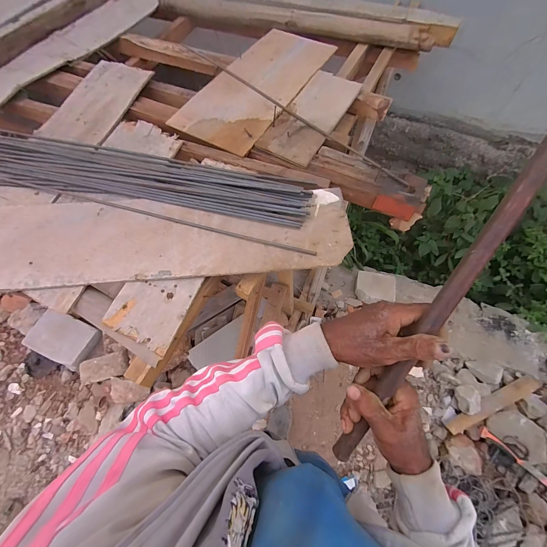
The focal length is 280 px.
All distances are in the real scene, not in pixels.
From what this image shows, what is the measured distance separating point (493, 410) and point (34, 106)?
221.0 centimetres

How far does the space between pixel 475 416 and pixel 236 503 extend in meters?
1.544

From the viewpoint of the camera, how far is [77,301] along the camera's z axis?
57.4 centimetres

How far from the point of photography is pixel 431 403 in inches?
55.08

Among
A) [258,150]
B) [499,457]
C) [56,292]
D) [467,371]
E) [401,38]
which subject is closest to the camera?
[56,292]

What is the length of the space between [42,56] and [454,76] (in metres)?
1.844

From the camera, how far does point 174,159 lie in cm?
72.1

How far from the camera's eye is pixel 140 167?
680mm

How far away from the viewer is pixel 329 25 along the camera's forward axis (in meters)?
1.094

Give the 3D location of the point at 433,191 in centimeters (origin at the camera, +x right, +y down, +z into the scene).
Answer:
(85.7, -43.9, 150.4)

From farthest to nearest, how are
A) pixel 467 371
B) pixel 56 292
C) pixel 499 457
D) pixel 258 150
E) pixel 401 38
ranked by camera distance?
pixel 467 371 → pixel 499 457 → pixel 401 38 → pixel 258 150 → pixel 56 292

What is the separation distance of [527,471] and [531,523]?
0.182 m

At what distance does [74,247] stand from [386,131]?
1762 mm

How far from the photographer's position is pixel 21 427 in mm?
1344

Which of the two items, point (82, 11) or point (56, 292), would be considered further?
point (82, 11)

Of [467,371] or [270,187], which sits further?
[467,371]

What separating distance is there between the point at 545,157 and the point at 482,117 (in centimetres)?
176.1

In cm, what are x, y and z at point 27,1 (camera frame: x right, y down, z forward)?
(-102.3, -113.0, 116.4)

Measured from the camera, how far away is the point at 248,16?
1107mm

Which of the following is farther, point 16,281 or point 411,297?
point 411,297

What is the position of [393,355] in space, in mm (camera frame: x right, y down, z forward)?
(123, 85, 289)

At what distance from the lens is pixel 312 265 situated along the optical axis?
57.7 cm

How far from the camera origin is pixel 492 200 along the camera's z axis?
1519mm
